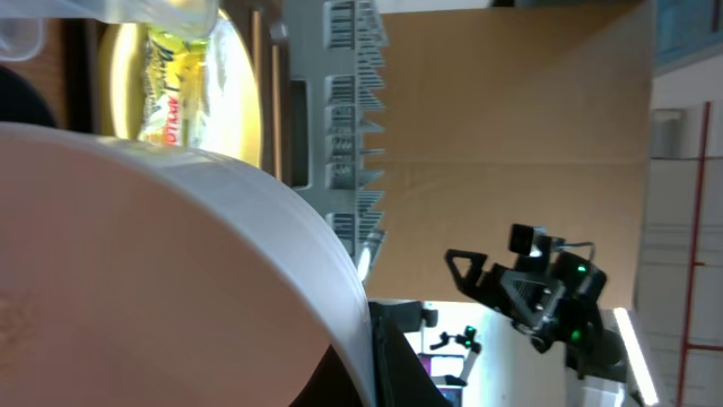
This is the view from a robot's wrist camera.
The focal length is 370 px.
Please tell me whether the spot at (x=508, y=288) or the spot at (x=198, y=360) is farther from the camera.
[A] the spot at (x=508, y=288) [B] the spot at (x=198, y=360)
A
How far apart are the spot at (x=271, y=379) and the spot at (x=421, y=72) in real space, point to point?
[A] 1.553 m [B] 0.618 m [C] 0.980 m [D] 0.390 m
C
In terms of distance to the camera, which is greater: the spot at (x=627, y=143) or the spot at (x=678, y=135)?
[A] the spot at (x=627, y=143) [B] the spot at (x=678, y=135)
B
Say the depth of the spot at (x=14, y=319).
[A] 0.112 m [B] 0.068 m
A
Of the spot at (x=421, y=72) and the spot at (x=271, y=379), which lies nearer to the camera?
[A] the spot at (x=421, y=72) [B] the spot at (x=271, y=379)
B
